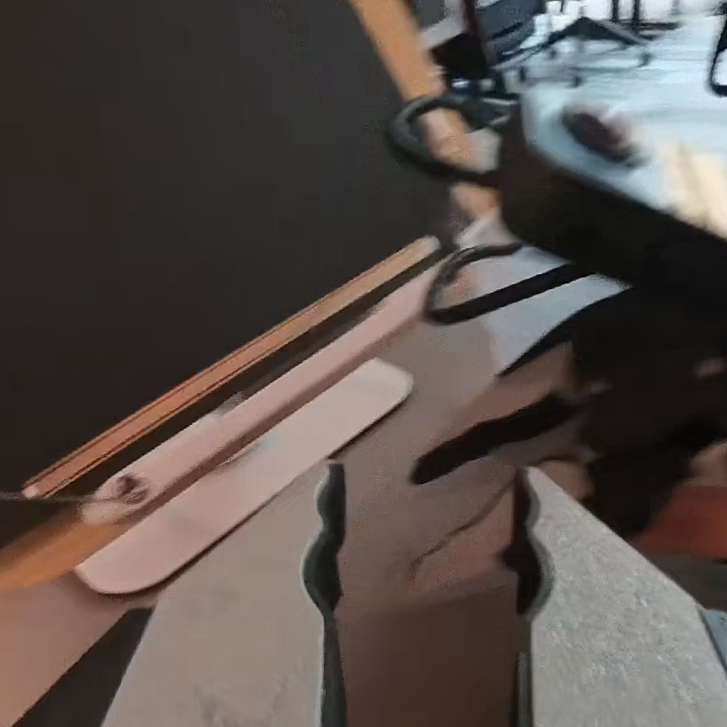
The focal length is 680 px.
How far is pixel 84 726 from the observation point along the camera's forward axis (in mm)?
72

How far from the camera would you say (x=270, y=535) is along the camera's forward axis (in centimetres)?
10.6

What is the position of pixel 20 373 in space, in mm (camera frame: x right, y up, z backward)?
(-120, -9, -262)

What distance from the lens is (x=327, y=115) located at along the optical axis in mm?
355

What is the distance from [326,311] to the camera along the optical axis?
324 mm

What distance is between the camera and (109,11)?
322 millimetres

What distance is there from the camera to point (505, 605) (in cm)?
28.3

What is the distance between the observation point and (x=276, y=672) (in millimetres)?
78

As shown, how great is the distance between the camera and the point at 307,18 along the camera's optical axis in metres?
0.364

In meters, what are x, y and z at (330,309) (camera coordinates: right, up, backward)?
(-0.013, 0.018, -0.325)

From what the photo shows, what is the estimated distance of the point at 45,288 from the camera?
0.275 m
